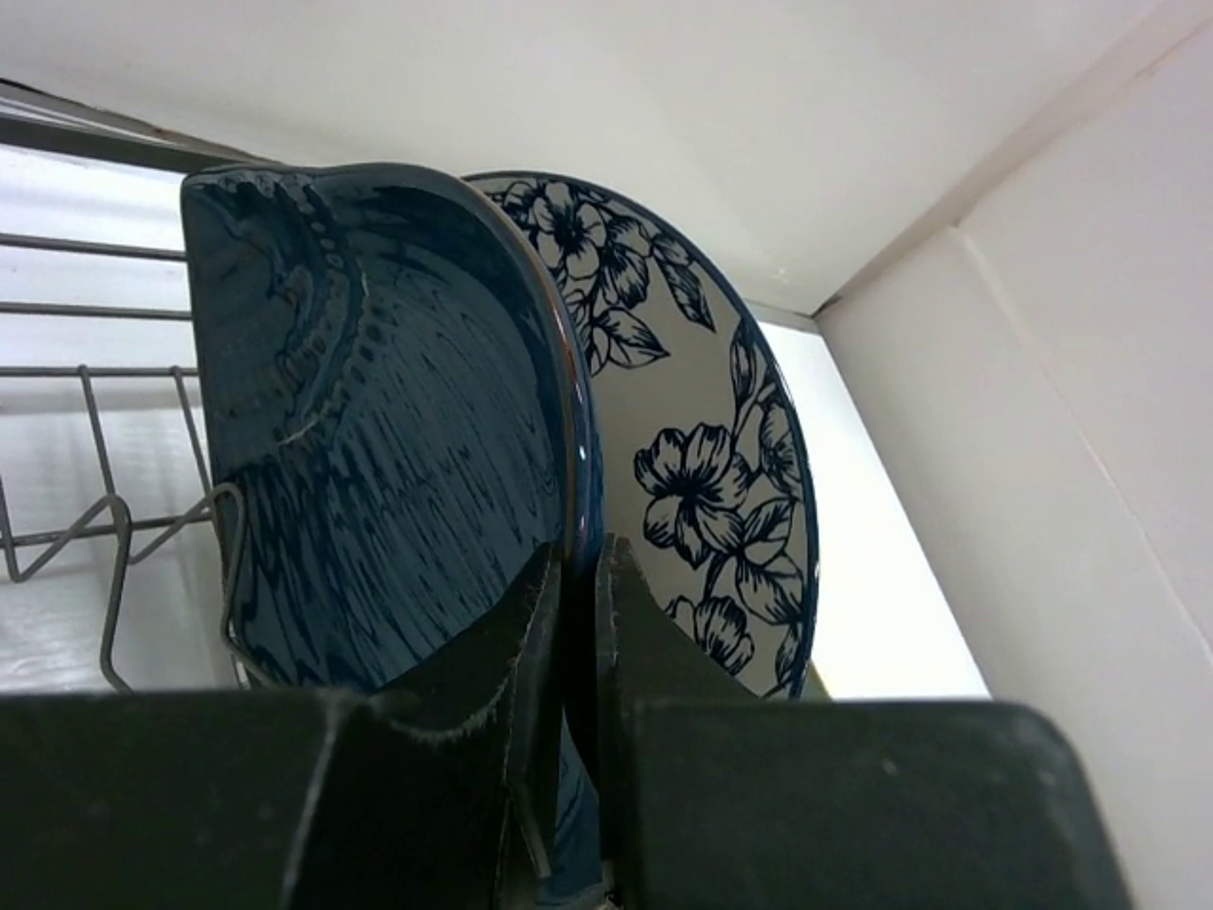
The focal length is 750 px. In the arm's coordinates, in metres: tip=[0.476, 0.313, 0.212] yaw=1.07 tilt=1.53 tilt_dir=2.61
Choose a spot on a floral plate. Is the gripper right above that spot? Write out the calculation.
Floral plate: at (706, 459)
Spot straight below the gripper: (318, 769)
Error right in the picture ≈ 0.035 m
Error up in the picture ≈ 0.038 m
Picture right, in the arm's axes = (cos(yaw), sin(yaw)) = (cos(1.07), sin(1.07)) = (0.480, 0.877)
Picture up, in the arm's axes = (-sin(yaw), cos(yaw)) = (-0.877, 0.480)
Move = error right × picture right + error up × picture up = 0.035 × (0.480, 0.877) + 0.038 × (-0.877, 0.480) = (-0.017, 0.049) m
Goal = tip + move = (0.476, 0.313) + (-0.017, 0.049) = (0.459, 0.362) m
Length of the move = √((-0.017)² + 0.049²) = 0.052 m
Lined up (within 0.02 m)? 0.052 ≥ 0.02, so no
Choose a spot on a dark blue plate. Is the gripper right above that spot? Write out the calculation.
Dark blue plate: at (393, 370)
Spot straight below the gripper: (318, 769)
Error right in the picture ≈ -0.038 m (measured in the arm's xy plane; from this camera angle, the point appears right of the landing spot)
Error up in the picture ≈ 0.053 m
Picture right, in the arm's axes = (cos(yaw), sin(yaw)) = (cos(1.07), sin(1.07)) = (0.480, 0.877)
Picture up, in the arm's axes = (-sin(yaw), cos(yaw)) = (-0.877, 0.480)
Move = error right × picture right + error up × picture up = -0.038 × (0.480, 0.877) + 0.053 × (-0.877, 0.480) = (-0.065, -0.008) m
Goal = tip + move = (0.476, 0.313) + (-0.065, -0.008) = (0.411, 0.305) m
Length of the move = √((-0.065)² + (-0.008)²) = 0.065 m
Lined up (within 0.02 m)? 0.065 ≥ 0.02, so no
